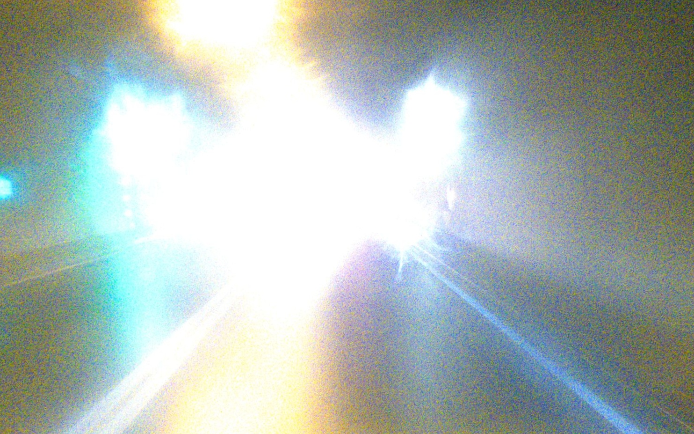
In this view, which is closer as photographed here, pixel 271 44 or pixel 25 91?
pixel 25 91

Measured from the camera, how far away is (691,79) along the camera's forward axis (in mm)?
7808

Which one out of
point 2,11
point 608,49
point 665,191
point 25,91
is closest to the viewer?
point 665,191

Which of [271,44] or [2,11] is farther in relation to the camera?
[271,44]

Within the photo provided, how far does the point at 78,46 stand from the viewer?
56.9ft

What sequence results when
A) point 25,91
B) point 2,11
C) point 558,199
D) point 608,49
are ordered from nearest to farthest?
1. point 608,49
2. point 558,199
3. point 2,11
4. point 25,91

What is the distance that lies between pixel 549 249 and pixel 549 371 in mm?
6515

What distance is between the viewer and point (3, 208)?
50.8 ft

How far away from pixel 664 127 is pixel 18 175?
13.1m

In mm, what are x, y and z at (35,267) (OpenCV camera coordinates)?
(-5563, 858, 13555)

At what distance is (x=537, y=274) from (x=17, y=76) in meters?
11.1

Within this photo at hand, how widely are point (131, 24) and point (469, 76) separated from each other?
8.00 metres

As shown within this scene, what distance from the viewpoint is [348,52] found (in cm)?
2074

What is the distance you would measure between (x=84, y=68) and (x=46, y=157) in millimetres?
2433

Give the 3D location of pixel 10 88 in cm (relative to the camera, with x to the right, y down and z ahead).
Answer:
(-693, -253, 1555)

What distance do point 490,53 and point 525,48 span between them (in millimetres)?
2375

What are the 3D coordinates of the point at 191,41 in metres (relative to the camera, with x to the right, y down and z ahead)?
(-3.82, -4.13, 18.51)

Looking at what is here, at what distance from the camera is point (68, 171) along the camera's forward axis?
62.4 ft

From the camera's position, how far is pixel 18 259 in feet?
49.3

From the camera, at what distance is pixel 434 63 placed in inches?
836

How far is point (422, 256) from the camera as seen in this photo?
688 inches

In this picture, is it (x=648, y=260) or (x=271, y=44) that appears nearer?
(x=648, y=260)

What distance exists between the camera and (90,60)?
62.5ft
